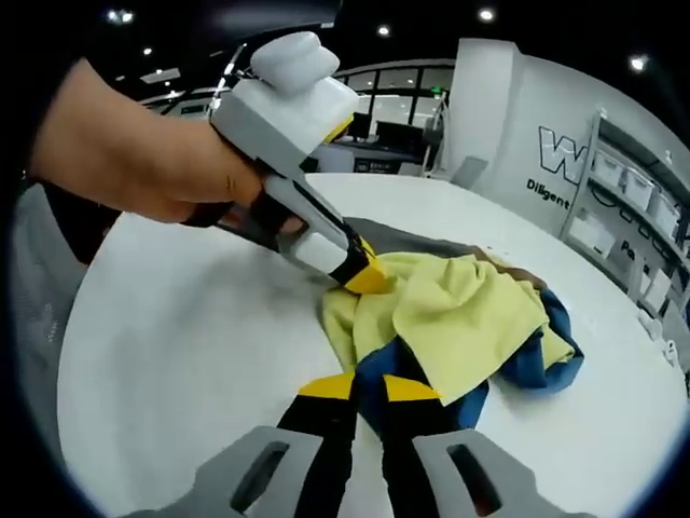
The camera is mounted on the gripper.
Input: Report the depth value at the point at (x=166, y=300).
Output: approx. 145mm
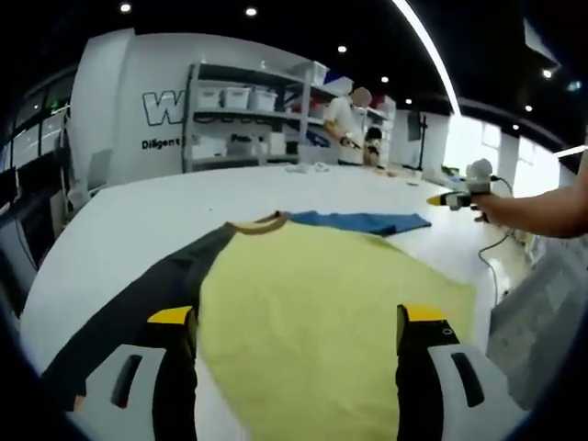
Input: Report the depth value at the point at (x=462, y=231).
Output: approx. 468mm
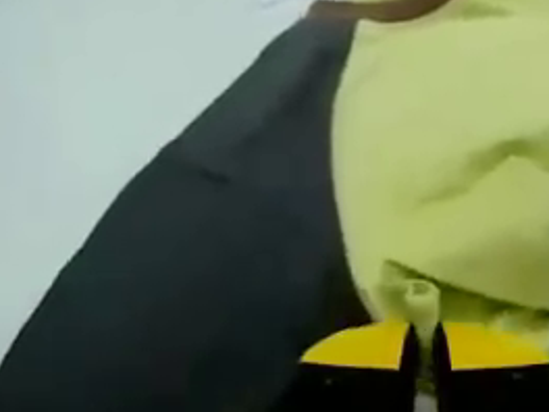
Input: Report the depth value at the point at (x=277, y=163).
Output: approx. 194mm
